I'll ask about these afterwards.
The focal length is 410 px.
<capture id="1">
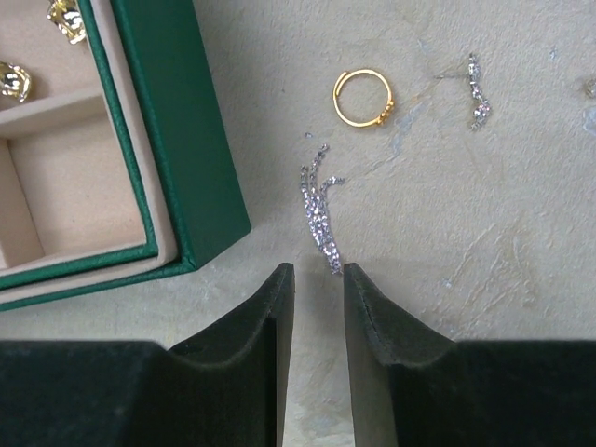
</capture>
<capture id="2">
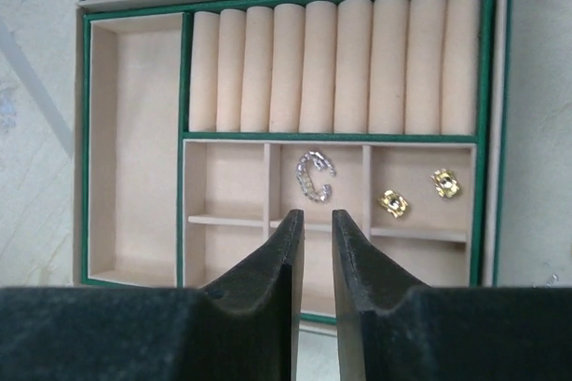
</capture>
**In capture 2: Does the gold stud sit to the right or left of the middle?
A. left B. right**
B.

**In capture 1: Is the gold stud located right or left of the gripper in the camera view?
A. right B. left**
B.

